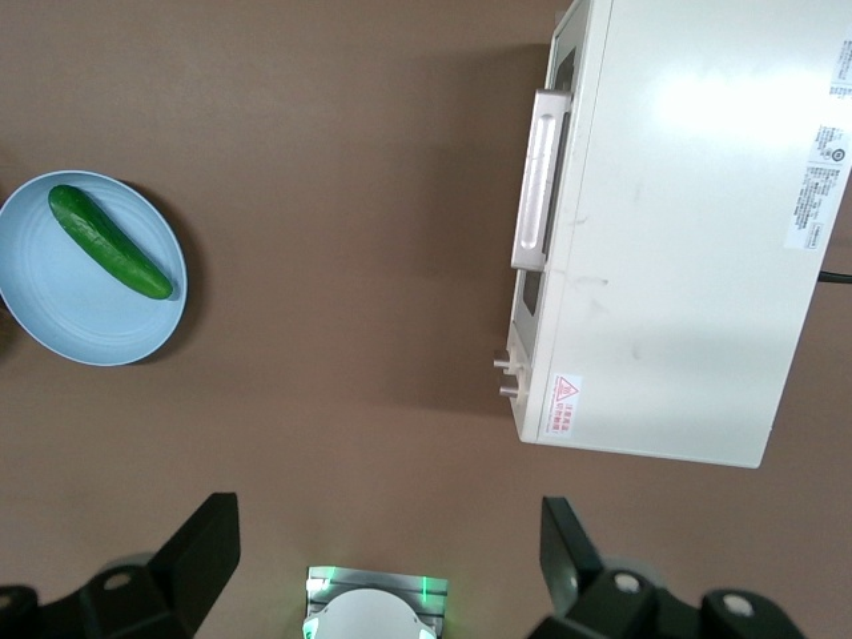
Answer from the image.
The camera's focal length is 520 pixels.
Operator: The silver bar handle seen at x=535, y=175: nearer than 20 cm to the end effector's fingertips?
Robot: no
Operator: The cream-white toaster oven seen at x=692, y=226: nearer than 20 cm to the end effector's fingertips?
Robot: no
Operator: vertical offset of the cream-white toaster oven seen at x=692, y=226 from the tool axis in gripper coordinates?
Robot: up 9.3 cm
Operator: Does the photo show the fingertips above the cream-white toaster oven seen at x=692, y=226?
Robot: no
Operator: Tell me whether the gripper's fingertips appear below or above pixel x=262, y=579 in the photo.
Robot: above
